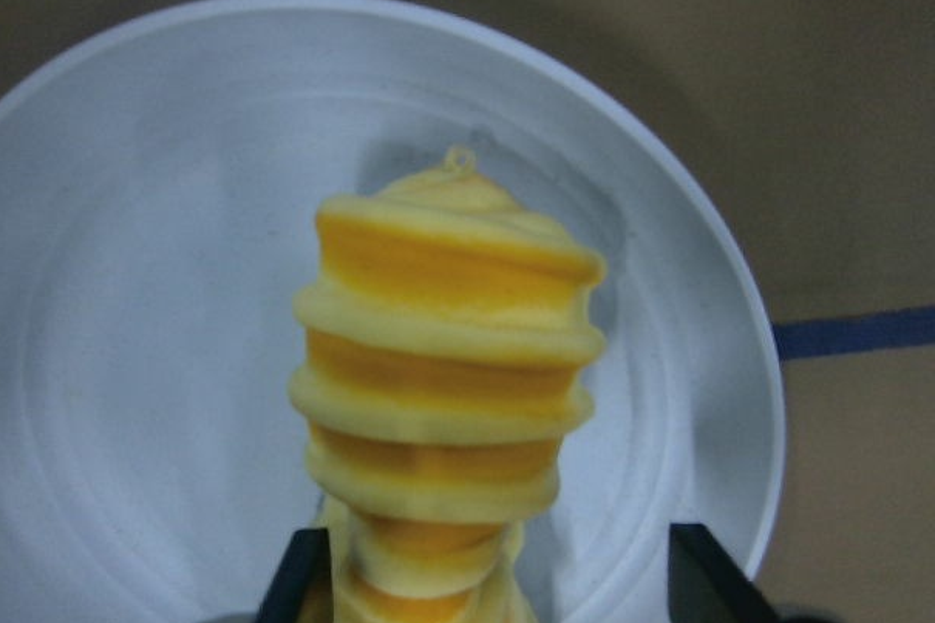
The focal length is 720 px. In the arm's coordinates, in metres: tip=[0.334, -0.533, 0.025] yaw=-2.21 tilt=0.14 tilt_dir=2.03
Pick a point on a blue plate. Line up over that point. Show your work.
Blue plate: pixel (132, 311)
Spot straight below the gripper: (496, 555)
Error right in the picture ≈ -0.090 m
Error up in the picture ≈ 0.050 m
Picture right, in the arm's axes = (cos(yaw), sin(yaw)) = (cos(-2.21), sin(-2.21)) = (-0.597, -0.803)
Picture up, in the arm's axes = (-sin(yaw), cos(yaw)) = (0.803, -0.597)
Move = error right · picture right + error up · picture up = -0.090 · (-0.597, -0.803) + 0.050 · (0.803, -0.597) = (0.094, 0.042) m
Goal = tip + move = (0.334, -0.533) + (0.094, 0.042) = (0.428, -0.491) m
Length of the move = √(0.094² + 0.042²) = 0.103 m
Already lined up (within 0.02 m)? 0.103 ≥ 0.02, so no
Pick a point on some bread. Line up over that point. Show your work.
Bread: pixel (441, 374)
Spot straight below the gripper: (496, 555)
Error right in the picture ≈ -0.009 m
Error up in the picture ≈ 0.051 m
Picture right, in the arm's axes = (cos(yaw), sin(yaw)) = (cos(-2.21), sin(-2.21)) = (-0.597, -0.803)
Picture up, in the arm's axes = (-sin(yaw), cos(yaw)) = (0.803, -0.597)
Move = error right · picture right + error up · picture up = -0.009 · (-0.597, -0.803) + 0.051 · (0.803, -0.597) = (0.046, -0.023) m
Goal = tip + move = (0.334, -0.533) + (0.046, -0.023) = (0.380, -0.556) m
Length of the move = √(0.046² + (-0.023)²) = 0.051 m
Already lined up (within 0.02 m)? 0.051 ≥ 0.02, so no
